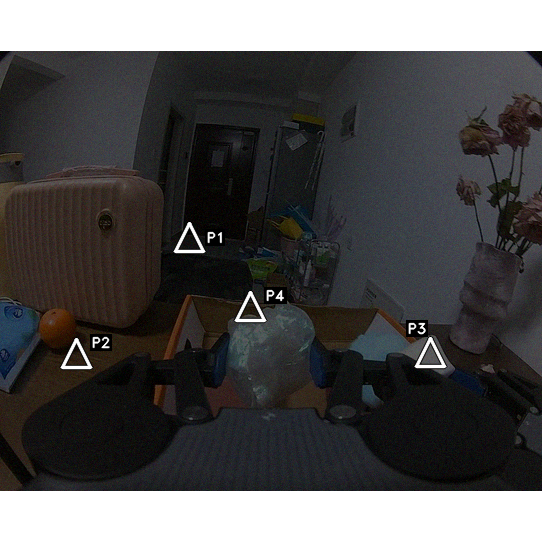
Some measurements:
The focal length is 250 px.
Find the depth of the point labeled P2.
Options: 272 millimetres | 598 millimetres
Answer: 272 millimetres
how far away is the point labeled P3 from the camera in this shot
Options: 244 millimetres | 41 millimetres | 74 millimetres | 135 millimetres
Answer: 135 millimetres
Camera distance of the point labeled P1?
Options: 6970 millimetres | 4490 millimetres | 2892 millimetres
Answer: 4490 millimetres
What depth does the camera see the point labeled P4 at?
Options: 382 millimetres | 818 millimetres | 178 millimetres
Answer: 382 millimetres
